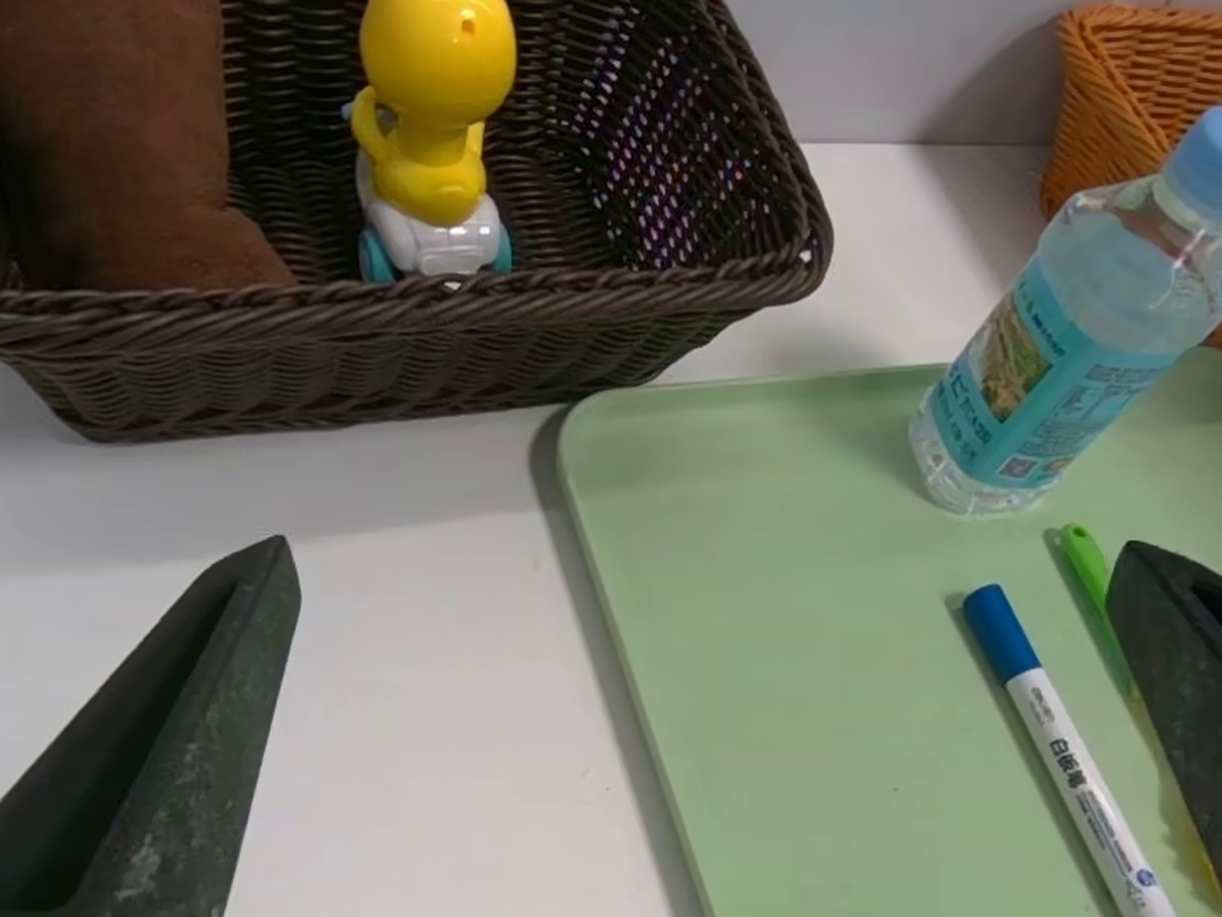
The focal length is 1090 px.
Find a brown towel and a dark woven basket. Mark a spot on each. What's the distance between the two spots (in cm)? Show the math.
Brown towel: at (97, 70), depth ≈ 34.3 cm
Dark woven basket: at (652, 183), depth ≈ 46.4 cm
Offset in the image plane ≈ 18.1 cm
Depth offset = 46.4 - 34.3 = 12.1 cm
Straight-line distance = √(offset in the image plane² + depth offset²) = √(18.1² + 12.1²) = 21.8 cm
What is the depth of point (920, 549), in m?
0.451
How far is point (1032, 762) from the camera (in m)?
0.411
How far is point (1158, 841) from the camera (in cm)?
40.8
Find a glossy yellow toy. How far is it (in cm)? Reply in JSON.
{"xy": [441, 53], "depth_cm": 35.5}
